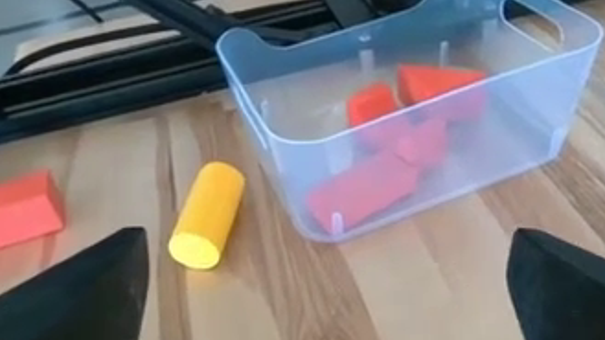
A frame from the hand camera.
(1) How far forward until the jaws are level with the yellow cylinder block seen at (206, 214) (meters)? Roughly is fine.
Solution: approx. 0.21 m
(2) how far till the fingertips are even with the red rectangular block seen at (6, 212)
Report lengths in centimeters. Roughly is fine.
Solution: approx. 23 cm
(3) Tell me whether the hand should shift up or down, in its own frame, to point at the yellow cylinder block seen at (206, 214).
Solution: down
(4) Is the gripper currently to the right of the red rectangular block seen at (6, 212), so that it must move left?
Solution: yes
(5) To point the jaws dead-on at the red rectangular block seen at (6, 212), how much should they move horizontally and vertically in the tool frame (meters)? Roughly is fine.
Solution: left by 0.18 m; down by 0.11 m
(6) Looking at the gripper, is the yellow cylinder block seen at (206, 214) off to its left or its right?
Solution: left
